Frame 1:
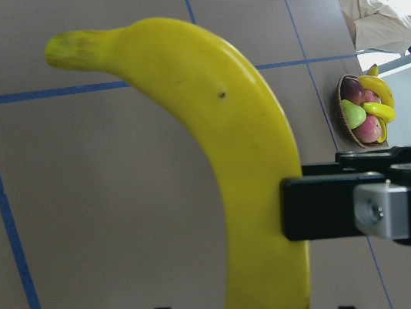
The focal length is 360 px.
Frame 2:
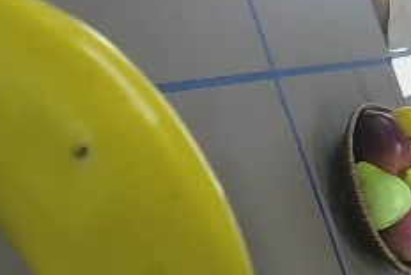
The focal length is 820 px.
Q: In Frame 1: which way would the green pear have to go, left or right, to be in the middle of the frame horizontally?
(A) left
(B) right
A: A
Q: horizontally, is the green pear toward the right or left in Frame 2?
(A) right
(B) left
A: A
